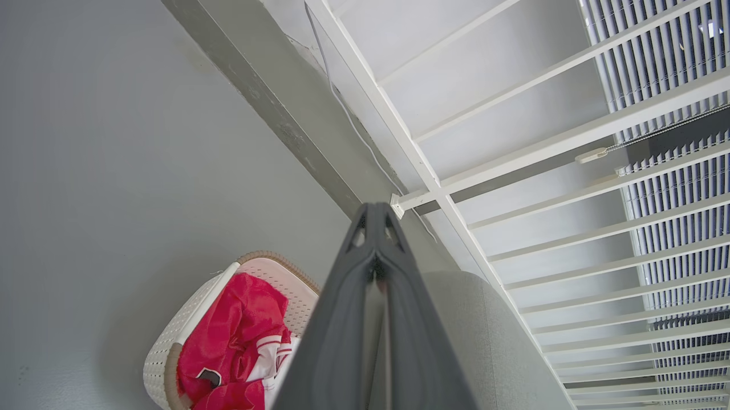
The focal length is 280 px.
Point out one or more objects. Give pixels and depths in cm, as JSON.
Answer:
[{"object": "basket", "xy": [170, 342], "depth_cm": 29.0}]

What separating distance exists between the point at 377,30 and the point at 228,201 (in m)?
0.691

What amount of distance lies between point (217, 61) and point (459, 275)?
2.536 feet

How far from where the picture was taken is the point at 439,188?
0.880 metres

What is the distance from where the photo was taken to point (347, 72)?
933 millimetres

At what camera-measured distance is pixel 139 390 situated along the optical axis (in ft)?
1.128

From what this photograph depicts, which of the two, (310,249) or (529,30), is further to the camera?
(529,30)

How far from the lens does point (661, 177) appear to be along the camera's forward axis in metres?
0.773

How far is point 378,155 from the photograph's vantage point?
1.041m

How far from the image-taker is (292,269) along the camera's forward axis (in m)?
0.433

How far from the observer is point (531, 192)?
1035 millimetres

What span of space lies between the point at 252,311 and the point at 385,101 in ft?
1.910

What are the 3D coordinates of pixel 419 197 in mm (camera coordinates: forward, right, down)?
(918, 185, 4)

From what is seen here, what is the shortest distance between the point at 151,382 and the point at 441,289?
57.5 cm

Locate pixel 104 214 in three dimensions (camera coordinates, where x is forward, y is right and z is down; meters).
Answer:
(0.381, -0.366, 0.026)

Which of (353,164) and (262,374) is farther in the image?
(353,164)

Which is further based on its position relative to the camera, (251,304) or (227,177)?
(227,177)

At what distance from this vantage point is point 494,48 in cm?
83.5
